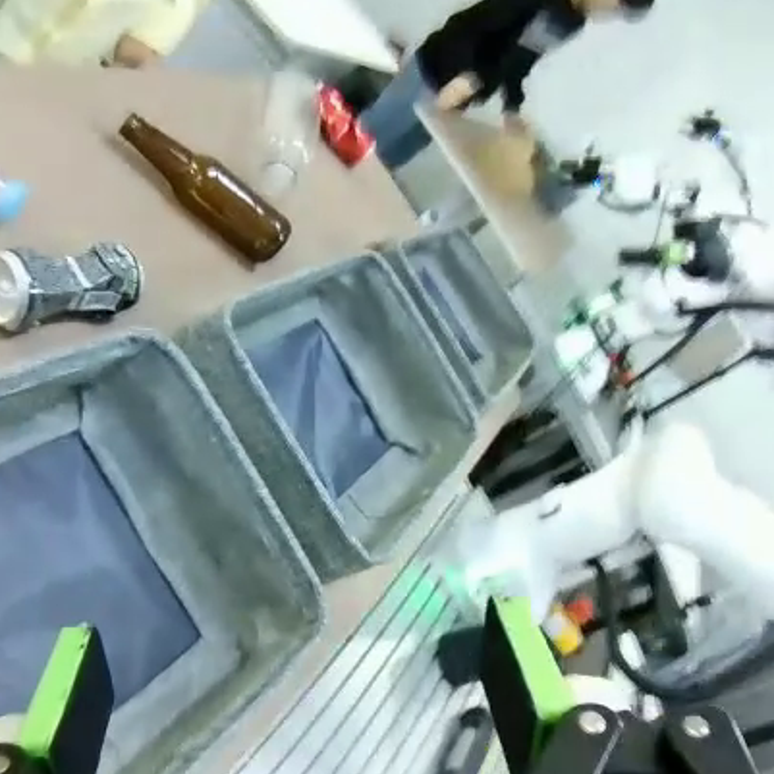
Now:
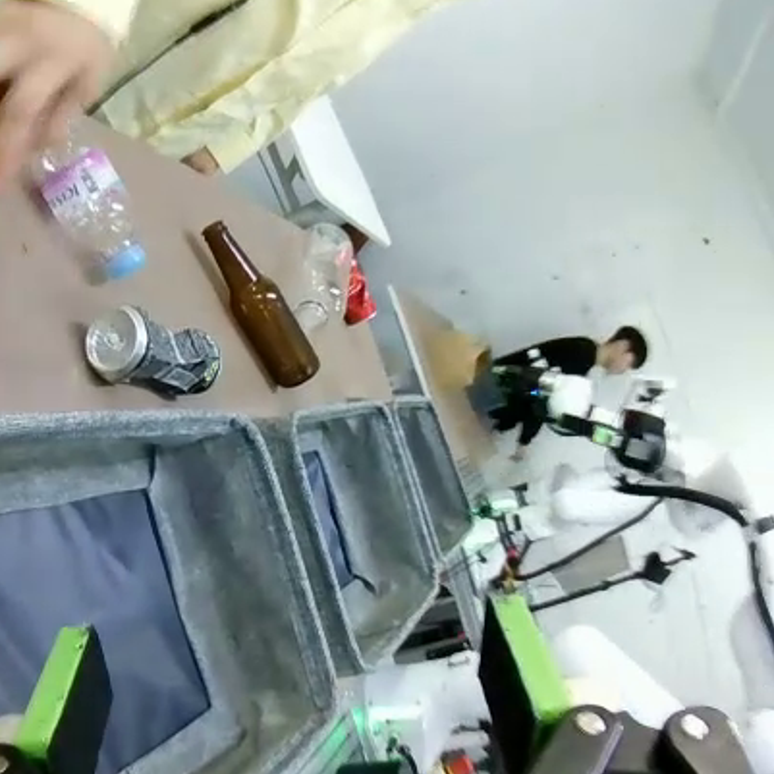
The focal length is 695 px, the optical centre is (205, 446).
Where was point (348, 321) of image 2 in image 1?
[348, 163]
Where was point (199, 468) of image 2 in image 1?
[130, 392]
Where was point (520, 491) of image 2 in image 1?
[615, 287]
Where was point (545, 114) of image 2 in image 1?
out of view
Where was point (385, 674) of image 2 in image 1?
[475, 531]
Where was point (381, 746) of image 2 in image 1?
[484, 603]
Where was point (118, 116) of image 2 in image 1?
[4, 40]
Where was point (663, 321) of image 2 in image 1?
[716, 84]
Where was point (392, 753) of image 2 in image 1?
hidden
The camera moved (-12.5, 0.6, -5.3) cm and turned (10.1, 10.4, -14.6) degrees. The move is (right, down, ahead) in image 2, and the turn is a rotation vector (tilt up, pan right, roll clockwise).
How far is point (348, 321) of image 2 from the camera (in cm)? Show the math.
Same point in image 1: (348, 163)
Lens distortion: too large to triangulate
Depth ≈ 110.2 cm
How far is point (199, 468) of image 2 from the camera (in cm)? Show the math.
Same point in image 1: (130, 392)
Lens distortion: small
Without the rotation = (130, 392) rotated by (-10.1, -10.4, 14.6) degrees = (1, 480)
Parallax in x = 1 − 199 = -198 px
Pixels from centre = 1 − 205 = -204 px
Depth = (focal length × move right − pixels from centre × move ahead) / parallax = (695 × (-12.5) − (-204) × (-5.3)) / (-198) = (-8687.5 − 1081.2) / (-198) = -9768.7 / (-198) = 49.3 cm
